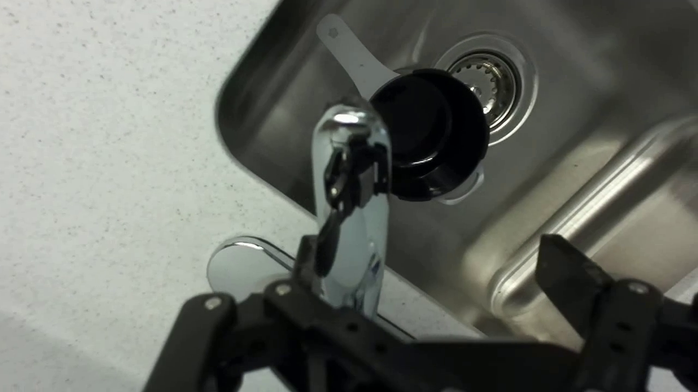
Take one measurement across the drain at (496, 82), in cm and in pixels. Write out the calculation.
Actual span ≈ 10.8 cm
Edges: (465, 38), (523, 121)
Span in pixels = √((523 − 465)² + (121 − 38)²) = 101 px
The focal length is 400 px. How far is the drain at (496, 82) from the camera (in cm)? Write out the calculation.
Distance = focal length × actual span ÷ span in pixels = 400 × 10.8 ÷ 101 = 42.8 cm
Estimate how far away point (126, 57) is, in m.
0.250
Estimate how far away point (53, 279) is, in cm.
30.3
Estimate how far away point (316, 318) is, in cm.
9.6
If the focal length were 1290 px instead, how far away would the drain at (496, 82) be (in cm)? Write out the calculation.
Distance = focal length × actual span ÷ span in pixels = 1290 × 10.8 ÷ 101 = 137.9 cm
